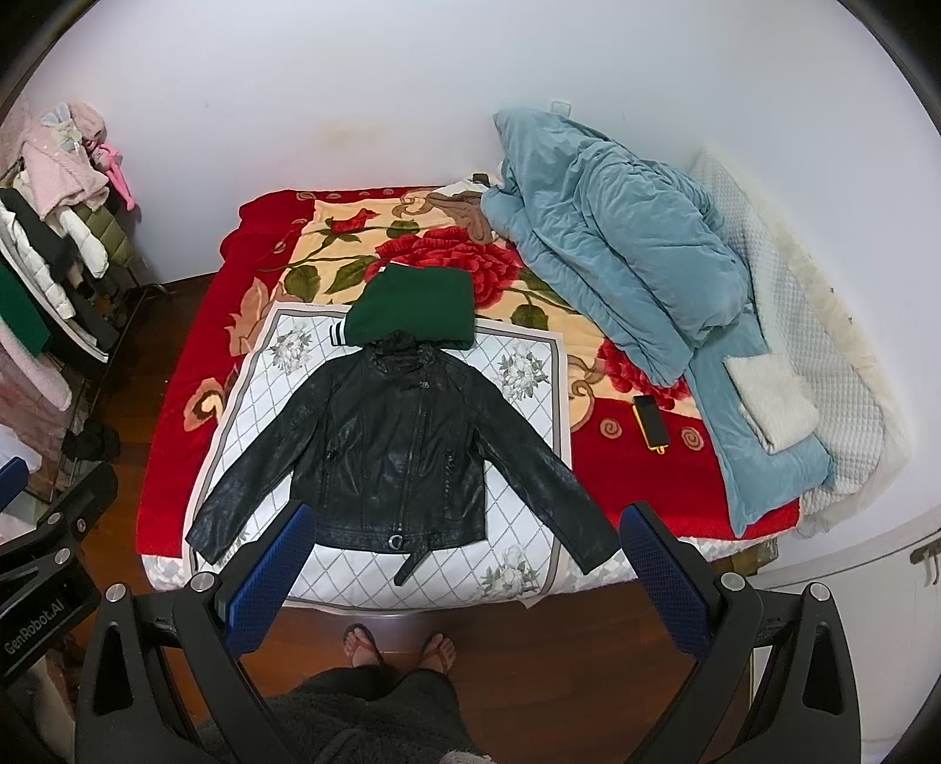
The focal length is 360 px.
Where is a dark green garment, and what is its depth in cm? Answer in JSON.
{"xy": [426, 303], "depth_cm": 87.8}
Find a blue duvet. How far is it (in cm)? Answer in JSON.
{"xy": [622, 231], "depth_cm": 83.8}
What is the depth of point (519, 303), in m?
1.01
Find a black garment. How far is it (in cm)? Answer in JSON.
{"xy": [387, 436], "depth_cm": 75.7}
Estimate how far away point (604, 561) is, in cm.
66.4
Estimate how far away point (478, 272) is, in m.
1.05
